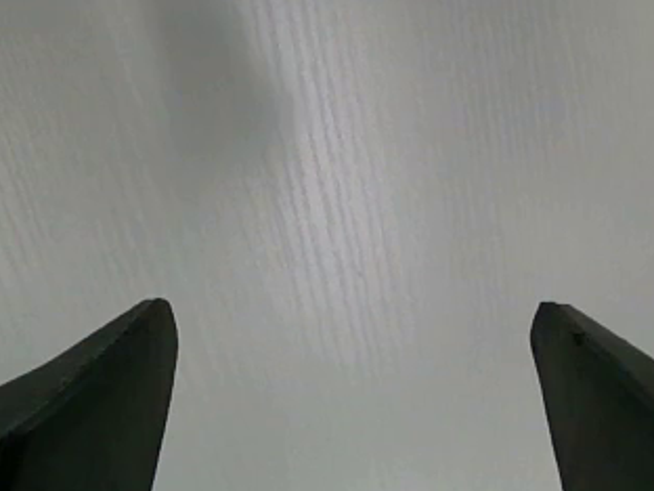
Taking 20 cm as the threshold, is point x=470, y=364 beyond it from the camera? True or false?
true
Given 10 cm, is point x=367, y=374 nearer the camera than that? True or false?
false
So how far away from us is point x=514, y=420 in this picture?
31.5 cm from the camera.
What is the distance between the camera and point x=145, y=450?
Its depth is about 13.2 cm.
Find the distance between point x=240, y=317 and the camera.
Roughly 27.8 cm.
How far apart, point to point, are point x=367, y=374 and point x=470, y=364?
4.0 cm or so.
